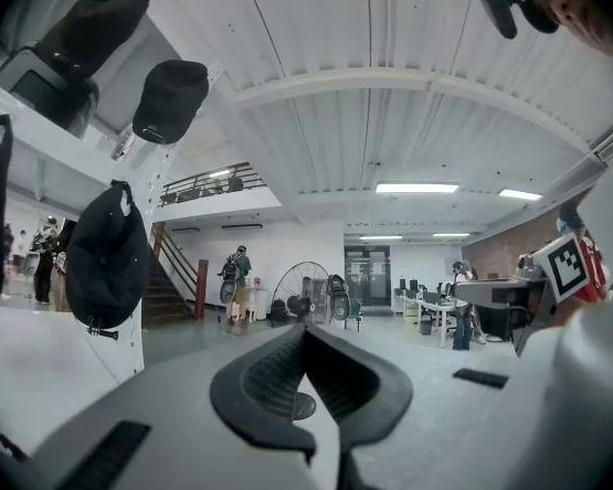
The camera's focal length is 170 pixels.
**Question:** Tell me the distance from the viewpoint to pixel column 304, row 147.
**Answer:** 2.02 metres, roughly.

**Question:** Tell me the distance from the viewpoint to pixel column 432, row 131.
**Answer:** Maybe 1.49 metres.

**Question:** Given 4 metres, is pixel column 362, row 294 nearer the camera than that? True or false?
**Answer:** false

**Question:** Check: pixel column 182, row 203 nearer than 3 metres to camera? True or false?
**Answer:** false

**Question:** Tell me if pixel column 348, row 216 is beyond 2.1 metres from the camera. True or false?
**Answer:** true

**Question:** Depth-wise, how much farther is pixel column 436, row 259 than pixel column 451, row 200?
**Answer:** I'd say 2.20 metres.

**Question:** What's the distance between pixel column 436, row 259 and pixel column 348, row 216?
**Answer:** approx 3.96 metres

